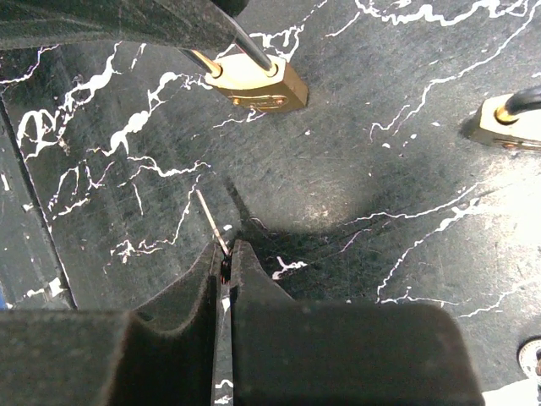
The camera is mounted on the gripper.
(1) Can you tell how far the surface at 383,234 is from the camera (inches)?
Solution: 5.3
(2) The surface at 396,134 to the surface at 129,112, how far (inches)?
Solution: 4.9
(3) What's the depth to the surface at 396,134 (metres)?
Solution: 0.131
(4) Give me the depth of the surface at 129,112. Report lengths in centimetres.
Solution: 17.8
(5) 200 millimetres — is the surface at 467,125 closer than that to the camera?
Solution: Yes.
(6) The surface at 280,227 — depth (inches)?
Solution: 5.9
